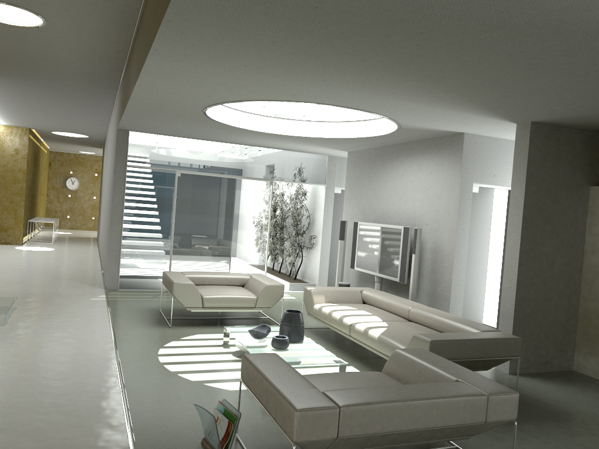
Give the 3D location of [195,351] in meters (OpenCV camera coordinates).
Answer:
(-1.11, 1.35, 5.49)

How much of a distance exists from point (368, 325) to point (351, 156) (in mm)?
4359

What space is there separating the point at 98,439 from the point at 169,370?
146 cm

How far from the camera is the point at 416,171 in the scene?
7352 mm

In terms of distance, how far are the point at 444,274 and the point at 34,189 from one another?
1473 cm

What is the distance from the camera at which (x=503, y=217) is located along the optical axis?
697cm

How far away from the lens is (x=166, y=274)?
278 inches

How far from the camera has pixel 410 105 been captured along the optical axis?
16.9 ft

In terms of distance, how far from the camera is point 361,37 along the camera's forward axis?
3298 mm

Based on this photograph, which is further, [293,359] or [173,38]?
[293,359]

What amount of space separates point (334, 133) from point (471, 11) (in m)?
4.96

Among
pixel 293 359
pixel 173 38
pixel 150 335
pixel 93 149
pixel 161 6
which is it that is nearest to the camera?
pixel 161 6

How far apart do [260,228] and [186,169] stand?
5.65 feet

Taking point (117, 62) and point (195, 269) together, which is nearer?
point (117, 62)

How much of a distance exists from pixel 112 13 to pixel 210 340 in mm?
3586

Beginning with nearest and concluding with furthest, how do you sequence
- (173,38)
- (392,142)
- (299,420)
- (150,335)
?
(299,420) < (173,38) < (150,335) < (392,142)

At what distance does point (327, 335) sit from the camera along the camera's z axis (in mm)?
6655

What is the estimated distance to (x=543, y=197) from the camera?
5.60 m

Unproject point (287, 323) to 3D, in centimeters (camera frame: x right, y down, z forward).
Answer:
(-12, 103, 537)

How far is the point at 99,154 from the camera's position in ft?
71.4

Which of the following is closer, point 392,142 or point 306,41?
point 306,41

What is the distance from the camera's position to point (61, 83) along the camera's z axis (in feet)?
27.2

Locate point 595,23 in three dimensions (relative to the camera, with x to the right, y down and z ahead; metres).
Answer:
(1.59, -1.08, 2.79)
